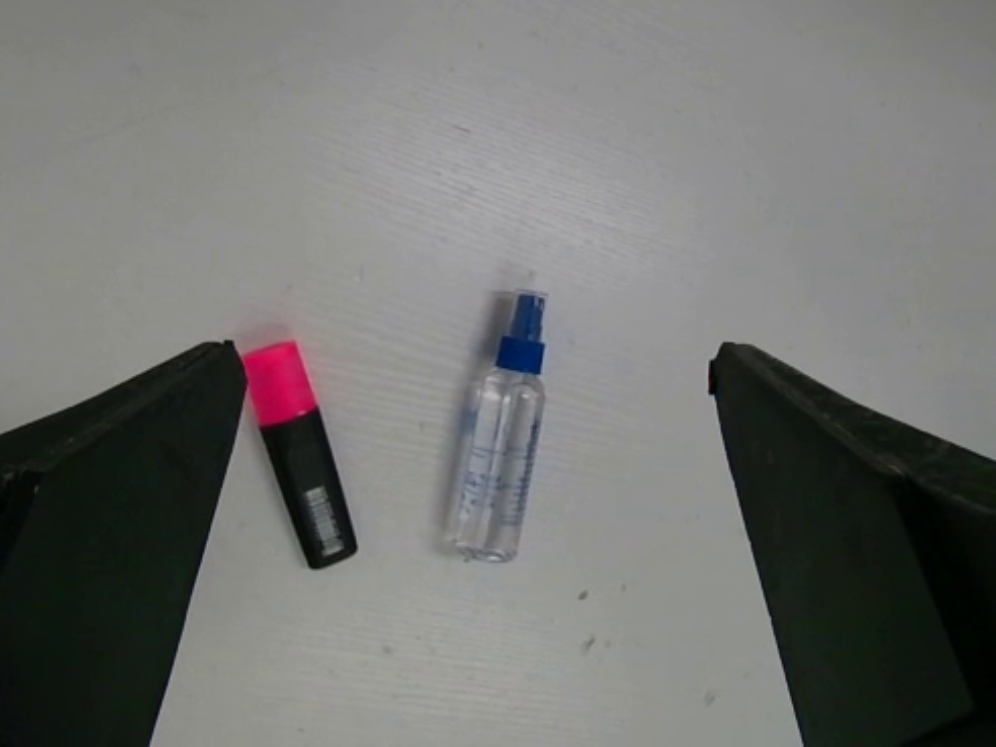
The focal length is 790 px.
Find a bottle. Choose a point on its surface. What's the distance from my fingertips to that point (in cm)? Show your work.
Where the fingertips would meet: at (476, 359), depth ≈ 14.9 cm
Bottle: at (505, 407), depth ≈ 38.7 cm
Forward = object depth − fingertip depth = 38.7 − 14.9 = 23.8 cm
Right of the fingertips ≈ 0.4 cm
Down from the fingertips ≈ 5.0 cm
Total distance = √(forward² + right² + down²) = √(23.8² + 0.4² + 5.0²) = 24.3 cm
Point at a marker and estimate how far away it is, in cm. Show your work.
Pixel: (284, 401)
Edges: (269, 348), (330, 563)
Apparent size = √((330 − 269)² + (563 − 348)²) = 223 px
Physical size ≈ 10.3 cm
Depth = focal length × physical size / apparent size = 790 × 10.3 / 223 = 36.5 cm
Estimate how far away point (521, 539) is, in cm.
41.0
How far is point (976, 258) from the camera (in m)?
0.526
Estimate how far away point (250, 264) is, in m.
0.362
